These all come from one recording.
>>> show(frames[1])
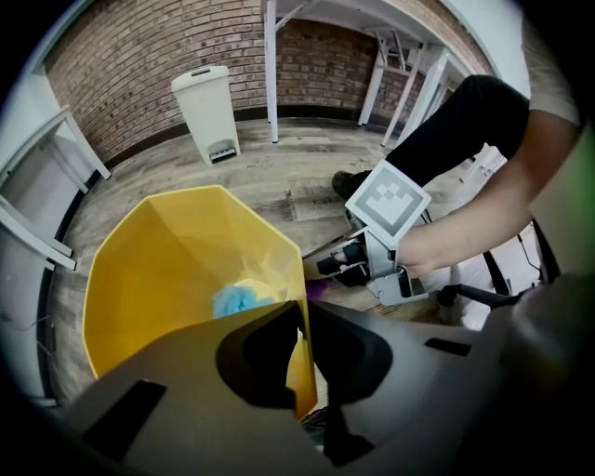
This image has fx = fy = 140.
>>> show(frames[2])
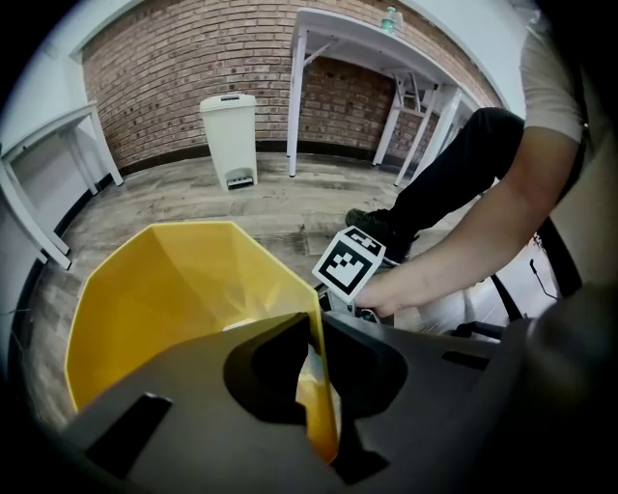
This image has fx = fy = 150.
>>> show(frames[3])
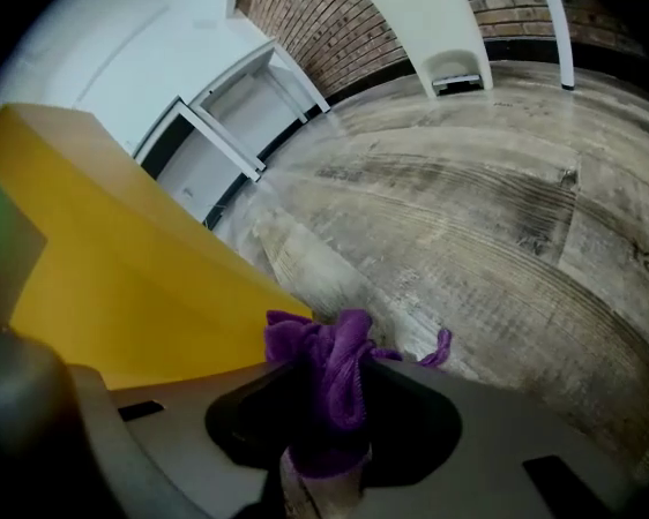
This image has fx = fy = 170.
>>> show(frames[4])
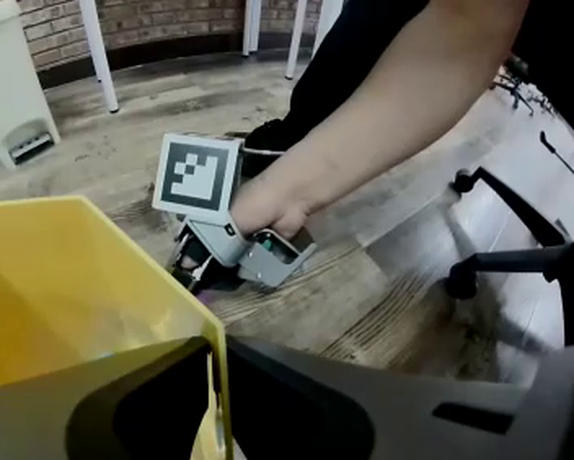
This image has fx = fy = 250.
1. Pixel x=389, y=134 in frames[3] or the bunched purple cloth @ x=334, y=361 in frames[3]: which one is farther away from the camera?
Pixel x=389, y=134 in frames[3]
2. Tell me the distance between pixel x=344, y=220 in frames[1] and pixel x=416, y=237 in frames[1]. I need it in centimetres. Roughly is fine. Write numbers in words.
Thirty-three centimetres
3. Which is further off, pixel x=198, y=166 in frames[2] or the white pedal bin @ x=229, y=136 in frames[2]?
Pixel x=198, y=166 in frames[2]
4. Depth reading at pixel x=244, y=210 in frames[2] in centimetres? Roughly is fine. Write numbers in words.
Fifty-five centimetres
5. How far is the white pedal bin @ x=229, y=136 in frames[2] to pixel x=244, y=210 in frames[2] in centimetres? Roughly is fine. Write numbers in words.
Thirty centimetres
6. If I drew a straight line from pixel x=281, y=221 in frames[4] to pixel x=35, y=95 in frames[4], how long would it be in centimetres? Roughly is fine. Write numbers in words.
Sixty-eight centimetres
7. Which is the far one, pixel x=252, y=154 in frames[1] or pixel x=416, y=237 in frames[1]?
Pixel x=252, y=154 in frames[1]
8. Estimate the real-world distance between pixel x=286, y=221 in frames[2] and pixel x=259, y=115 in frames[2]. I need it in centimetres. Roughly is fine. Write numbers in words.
Ninety-one centimetres
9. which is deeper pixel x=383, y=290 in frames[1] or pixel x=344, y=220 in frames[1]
Pixel x=344, y=220 in frames[1]
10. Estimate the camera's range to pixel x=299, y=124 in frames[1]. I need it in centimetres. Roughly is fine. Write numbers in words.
Eighty-four centimetres
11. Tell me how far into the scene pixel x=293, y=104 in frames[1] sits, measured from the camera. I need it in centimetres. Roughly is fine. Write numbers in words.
Eighty-three centimetres
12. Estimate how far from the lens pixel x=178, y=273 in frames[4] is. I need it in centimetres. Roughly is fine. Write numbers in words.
Twenty centimetres
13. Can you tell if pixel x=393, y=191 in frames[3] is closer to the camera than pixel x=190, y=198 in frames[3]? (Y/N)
Y
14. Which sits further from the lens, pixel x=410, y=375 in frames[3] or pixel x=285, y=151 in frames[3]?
Pixel x=285, y=151 in frames[3]
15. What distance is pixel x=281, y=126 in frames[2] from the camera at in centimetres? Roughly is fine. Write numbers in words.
Ninety centimetres
